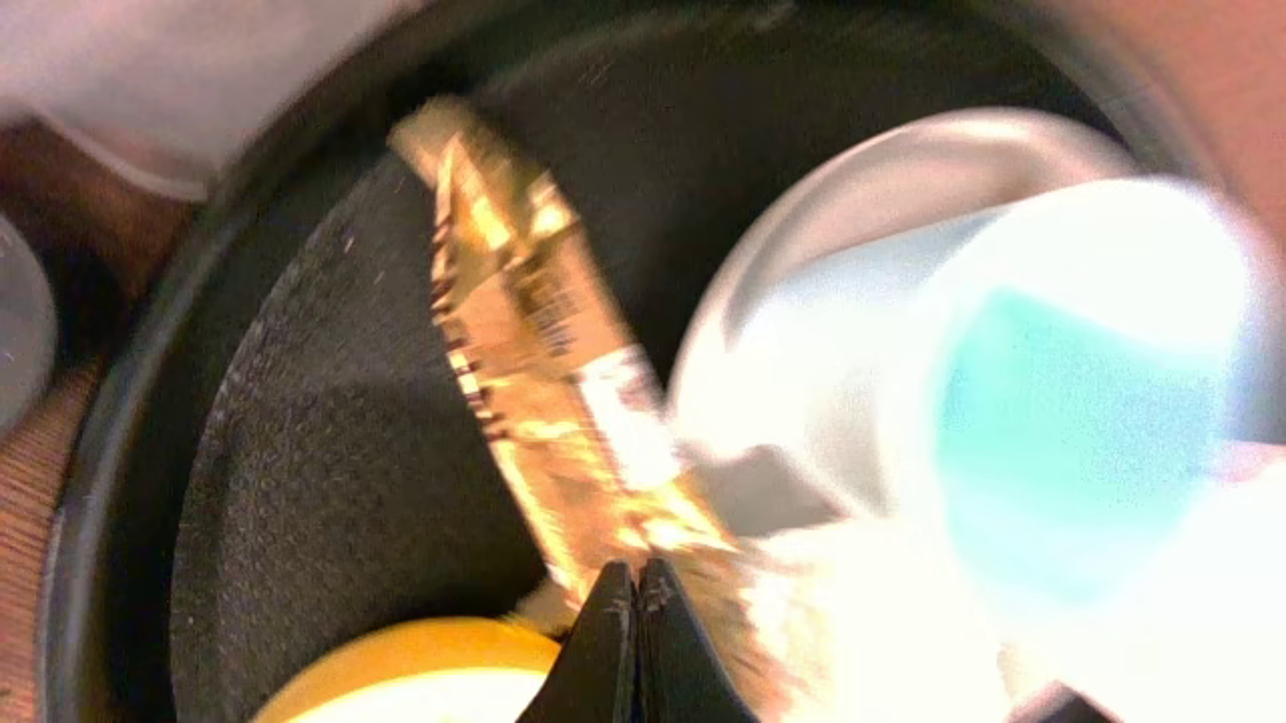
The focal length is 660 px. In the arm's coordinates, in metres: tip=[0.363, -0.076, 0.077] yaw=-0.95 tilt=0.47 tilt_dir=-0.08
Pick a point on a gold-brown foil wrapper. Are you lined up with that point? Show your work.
Gold-brown foil wrapper: at (551, 368)
Spot straight below the gripper: (569, 495)
Gap right in the picture ≈ -0.004 m
Gap up in the picture ≈ 0.027 m
Picture right, in the arm's axes = (cos(yaw), sin(yaw)) = (cos(-0.95), sin(-0.95)) = (0.582, -0.813)
Picture up, in the arm's axes = (-sin(yaw), cos(yaw)) = (0.813, 0.582)
Move = gap right · picture right + gap up · picture up = -0.004 · (0.582, -0.813) + 0.027 · (0.813, 0.582) = (0.020, 0.019) m
New position = tip + move = (0.363, -0.076) + (0.020, 0.019) = (0.383, -0.057) m
Length of the move = √(0.020² + 0.019²) = 0.028 m
Lined up (within 0.02 m)? 0.028 ≥ 0.02, so no
